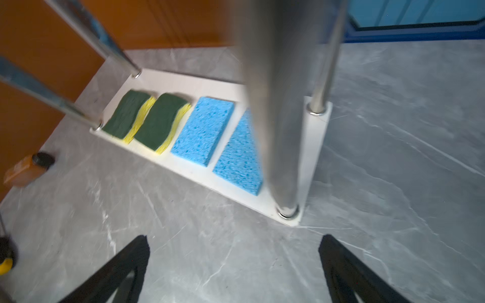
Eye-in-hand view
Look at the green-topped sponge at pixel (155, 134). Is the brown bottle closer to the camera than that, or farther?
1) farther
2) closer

1

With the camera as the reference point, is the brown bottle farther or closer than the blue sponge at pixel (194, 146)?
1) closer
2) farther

2

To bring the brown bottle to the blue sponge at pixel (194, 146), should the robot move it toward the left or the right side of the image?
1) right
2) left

1

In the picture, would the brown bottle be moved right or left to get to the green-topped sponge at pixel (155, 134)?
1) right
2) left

1

